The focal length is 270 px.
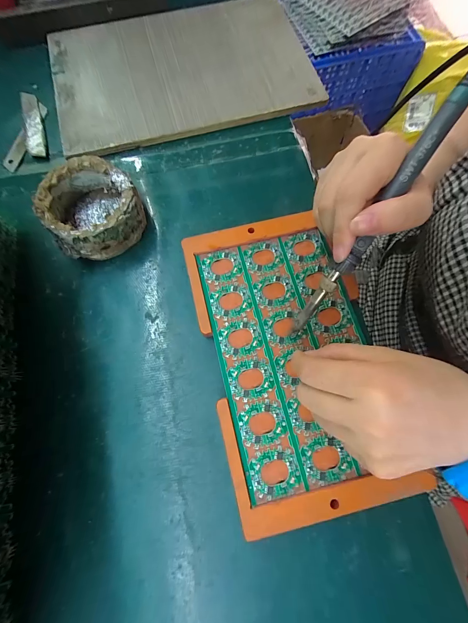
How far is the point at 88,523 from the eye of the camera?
0.20 metres

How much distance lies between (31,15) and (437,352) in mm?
595

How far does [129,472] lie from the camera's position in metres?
0.21

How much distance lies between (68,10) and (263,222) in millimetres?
363

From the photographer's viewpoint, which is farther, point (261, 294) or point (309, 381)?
point (261, 294)

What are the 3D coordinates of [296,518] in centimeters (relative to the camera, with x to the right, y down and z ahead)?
(4.3, 14.2, 18.8)

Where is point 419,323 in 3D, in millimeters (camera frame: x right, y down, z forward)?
(199, 13, 294)

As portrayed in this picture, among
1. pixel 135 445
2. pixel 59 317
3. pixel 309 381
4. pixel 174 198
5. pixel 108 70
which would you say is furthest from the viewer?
pixel 108 70

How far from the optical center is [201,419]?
222 millimetres

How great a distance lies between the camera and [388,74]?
89.5 cm

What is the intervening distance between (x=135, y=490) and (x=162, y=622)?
0.269ft

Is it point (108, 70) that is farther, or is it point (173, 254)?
point (108, 70)

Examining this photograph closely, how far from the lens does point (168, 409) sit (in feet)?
0.74

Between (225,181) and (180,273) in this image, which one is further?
(225,181)

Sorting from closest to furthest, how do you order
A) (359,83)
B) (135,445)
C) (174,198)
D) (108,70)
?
(135,445) → (174,198) → (108,70) → (359,83)

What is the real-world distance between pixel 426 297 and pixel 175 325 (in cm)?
26.6

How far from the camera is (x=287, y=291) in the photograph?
0.24m

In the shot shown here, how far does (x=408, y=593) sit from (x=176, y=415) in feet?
0.66

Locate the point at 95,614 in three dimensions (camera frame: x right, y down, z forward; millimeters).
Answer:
(-95, 207, 187)

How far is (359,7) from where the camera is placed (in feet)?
2.56

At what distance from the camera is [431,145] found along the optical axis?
16.2 cm

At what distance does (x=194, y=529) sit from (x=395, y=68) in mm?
1294

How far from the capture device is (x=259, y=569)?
19.3 cm
